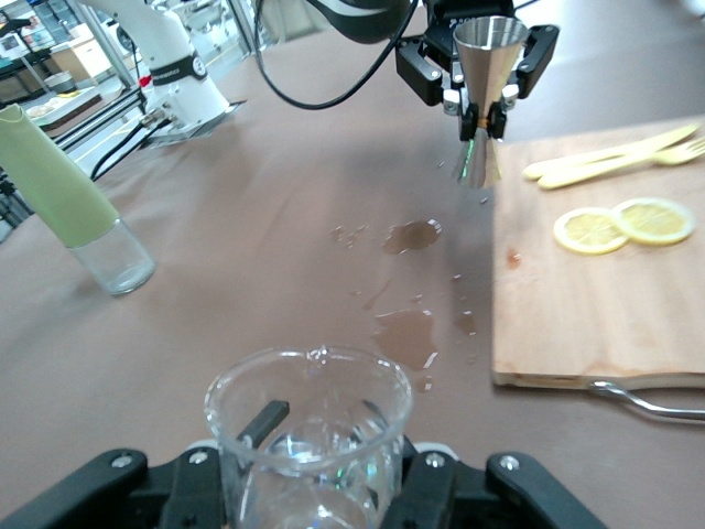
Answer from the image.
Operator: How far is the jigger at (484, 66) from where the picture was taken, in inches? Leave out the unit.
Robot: 11.5
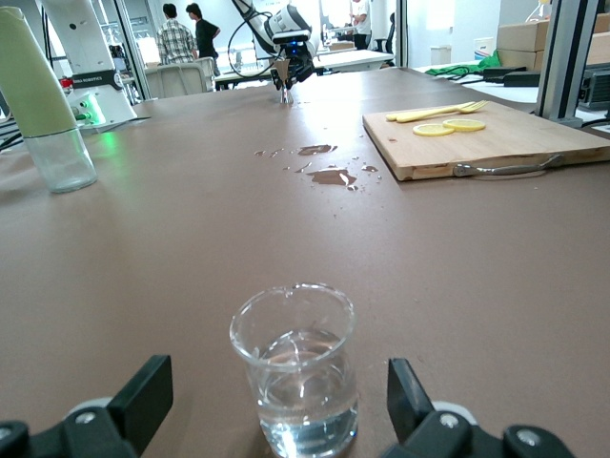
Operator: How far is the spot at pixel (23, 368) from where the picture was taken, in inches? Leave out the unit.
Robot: 8.6
